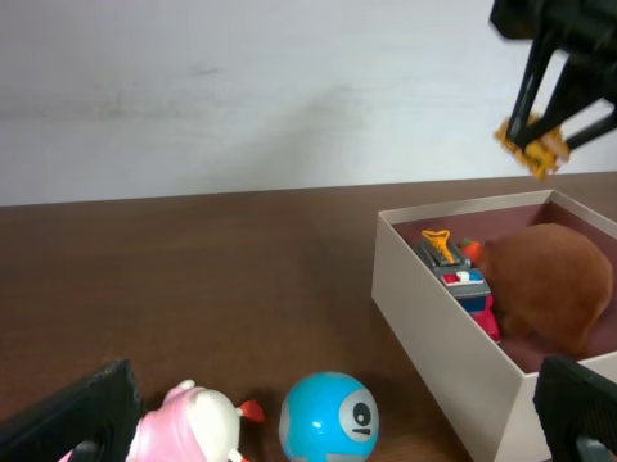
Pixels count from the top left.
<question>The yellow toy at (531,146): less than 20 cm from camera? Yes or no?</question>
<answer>no</answer>
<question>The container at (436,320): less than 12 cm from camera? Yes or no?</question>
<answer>no</answer>
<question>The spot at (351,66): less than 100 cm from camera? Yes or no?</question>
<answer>yes</answer>
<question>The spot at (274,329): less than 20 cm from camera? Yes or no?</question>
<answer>no</answer>
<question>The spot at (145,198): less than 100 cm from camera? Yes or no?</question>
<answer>yes</answer>
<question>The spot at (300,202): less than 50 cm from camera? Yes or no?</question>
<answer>no</answer>
